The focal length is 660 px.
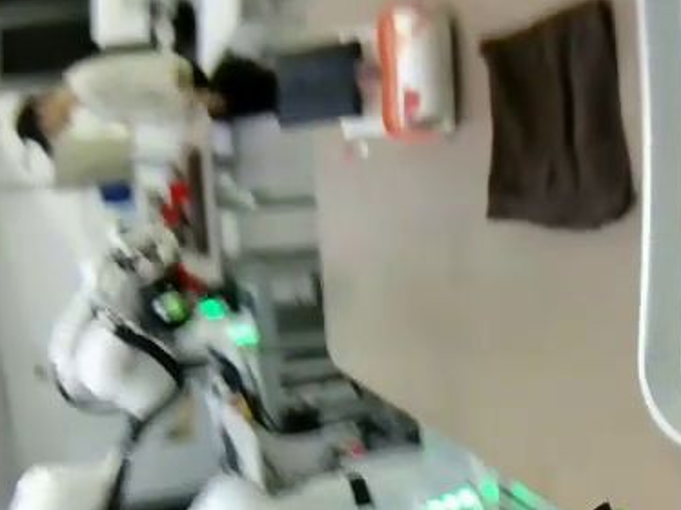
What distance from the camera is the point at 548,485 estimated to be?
534 millimetres

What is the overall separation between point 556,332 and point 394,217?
328 mm

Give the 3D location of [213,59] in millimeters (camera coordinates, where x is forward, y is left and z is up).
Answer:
(1984, 392, 609)

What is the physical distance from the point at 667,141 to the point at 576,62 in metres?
0.112

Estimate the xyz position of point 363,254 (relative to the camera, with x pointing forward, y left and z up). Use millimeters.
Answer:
(917, -31, 2)

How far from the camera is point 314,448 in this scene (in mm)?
2542

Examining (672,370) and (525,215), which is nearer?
(672,370)

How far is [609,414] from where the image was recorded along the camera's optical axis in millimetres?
455

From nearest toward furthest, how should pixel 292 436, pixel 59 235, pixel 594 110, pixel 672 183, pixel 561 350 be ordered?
pixel 672 183
pixel 594 110
pixel 561 350
pixel 292 436
pixel 59 235

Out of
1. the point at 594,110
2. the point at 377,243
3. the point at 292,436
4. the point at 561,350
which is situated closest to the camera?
the point at 594,110

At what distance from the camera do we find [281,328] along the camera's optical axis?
2.376 metres

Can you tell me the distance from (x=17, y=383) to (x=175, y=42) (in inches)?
119.22

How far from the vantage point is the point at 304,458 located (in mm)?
2531

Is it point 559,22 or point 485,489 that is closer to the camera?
point 559,22

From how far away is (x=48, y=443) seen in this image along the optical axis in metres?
5.185

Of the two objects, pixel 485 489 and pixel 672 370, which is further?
pixel 485 489

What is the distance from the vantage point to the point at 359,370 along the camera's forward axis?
98.0cm

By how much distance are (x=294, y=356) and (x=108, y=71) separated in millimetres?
1281

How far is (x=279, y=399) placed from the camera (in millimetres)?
2385

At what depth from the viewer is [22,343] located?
5089 millimetres

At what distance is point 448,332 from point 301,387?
182.0 cm

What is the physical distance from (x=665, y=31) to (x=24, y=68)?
5.716 m

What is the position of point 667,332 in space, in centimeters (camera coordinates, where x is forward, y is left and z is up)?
(37.4, -20.1, -4.4)
